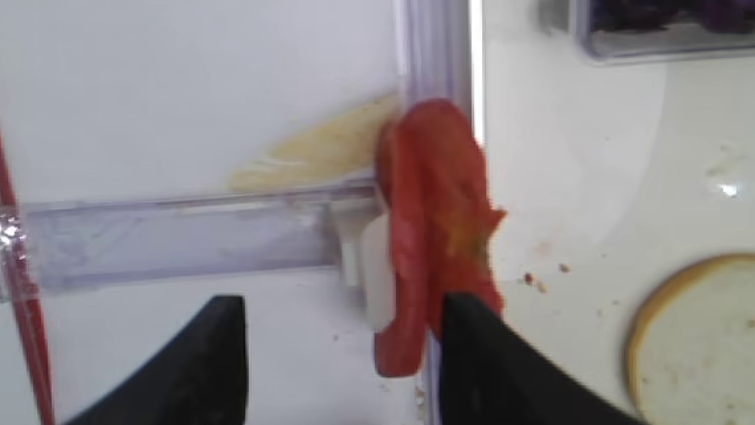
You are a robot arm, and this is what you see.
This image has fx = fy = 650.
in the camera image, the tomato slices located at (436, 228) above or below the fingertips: above
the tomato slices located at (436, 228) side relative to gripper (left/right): right
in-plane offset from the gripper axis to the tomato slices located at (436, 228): right: 3cm / down: 2cm
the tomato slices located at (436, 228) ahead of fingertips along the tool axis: 10cm
